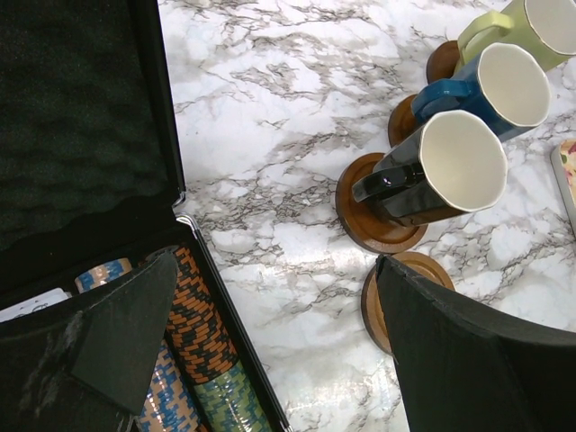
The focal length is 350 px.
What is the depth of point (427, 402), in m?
0.096
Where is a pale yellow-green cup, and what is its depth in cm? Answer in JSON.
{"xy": [541, 26], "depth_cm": 34.2}
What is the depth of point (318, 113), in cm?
38.3
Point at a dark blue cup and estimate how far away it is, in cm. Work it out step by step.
Location: (502, 87)
Opposite edges: (462, 68), (507, 139)
Size in pixels = √((507 - 462)² + (139 - 68)²) = 84 px
Physical size ≈ 7.5 cm
Distance = focal length · physical size / size in pixels = 350 · 7.5 / 84 = 31.2 cm
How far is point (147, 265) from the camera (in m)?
0.127
